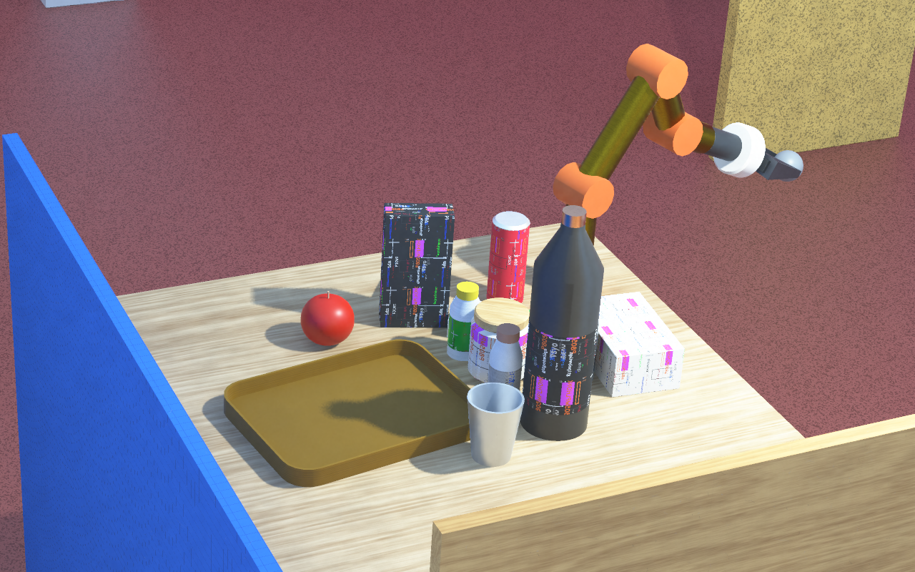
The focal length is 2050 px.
Is the bottle at (x=462, y=320) less than 580 centimetres away from where the picture was taken?
Yes
depth of the tray at (x=350, y=412)
[centimetres] Digits only.
266
Estimate how far the tray at (x=350, y=412) lies from the box at (x=416, y=264) in the physical scene. [centimetres] Digits only.
26
depth from camera for the spot at (x=572, y=166)
[centimetres] Digits only.
289
